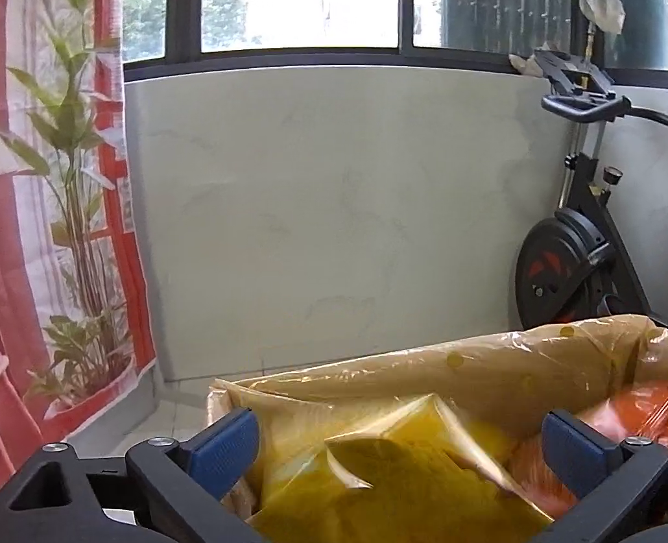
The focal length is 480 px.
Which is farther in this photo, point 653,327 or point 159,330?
point 159,330

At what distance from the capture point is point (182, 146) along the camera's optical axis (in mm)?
1389

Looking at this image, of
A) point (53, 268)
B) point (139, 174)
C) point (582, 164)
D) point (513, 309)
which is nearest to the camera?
point (53, 268)

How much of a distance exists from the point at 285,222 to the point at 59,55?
2.809ft

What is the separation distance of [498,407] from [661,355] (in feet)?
0.386

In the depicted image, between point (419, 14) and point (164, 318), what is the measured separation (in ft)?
4.447

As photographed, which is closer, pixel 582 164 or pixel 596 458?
pixel 596 458

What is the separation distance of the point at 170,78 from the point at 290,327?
2.928 feet

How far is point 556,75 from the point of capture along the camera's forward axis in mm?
1172

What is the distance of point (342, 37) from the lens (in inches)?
59.84

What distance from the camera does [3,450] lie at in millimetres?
789

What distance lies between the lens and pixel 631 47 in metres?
1.418

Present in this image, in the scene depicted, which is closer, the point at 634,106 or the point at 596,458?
the point at 596,458

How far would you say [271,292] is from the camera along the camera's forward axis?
5.175 feet

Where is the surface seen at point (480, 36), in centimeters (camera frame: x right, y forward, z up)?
(51.4, 159.6, 88.1)

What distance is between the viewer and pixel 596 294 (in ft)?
3.945

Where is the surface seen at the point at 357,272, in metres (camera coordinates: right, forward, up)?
(0.078, 1.616, -0.004)

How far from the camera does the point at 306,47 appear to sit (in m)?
1.503

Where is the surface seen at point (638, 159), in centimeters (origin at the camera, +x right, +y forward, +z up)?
(96.0, 130.7, 37.4)

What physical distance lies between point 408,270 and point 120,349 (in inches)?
37.78

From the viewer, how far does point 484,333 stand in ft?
5.842

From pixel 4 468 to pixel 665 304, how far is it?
70.82 inches

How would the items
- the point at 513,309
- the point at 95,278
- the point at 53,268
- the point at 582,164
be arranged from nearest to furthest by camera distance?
1. the point at 53,268
2. the point at 95,278
3. the point at 582,164
4. the point at 513,309
